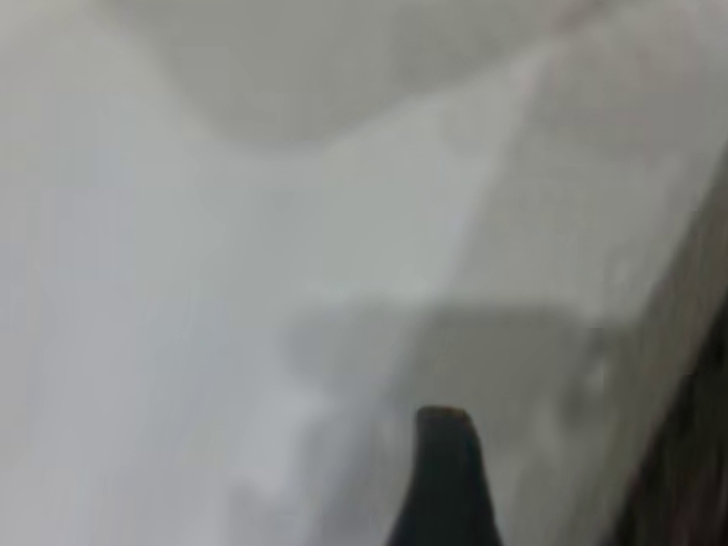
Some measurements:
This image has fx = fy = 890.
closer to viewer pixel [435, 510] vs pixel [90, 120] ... pixel [435, 510]
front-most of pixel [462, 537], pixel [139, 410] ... pixel [462, 537]
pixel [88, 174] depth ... 30.6 centimetres
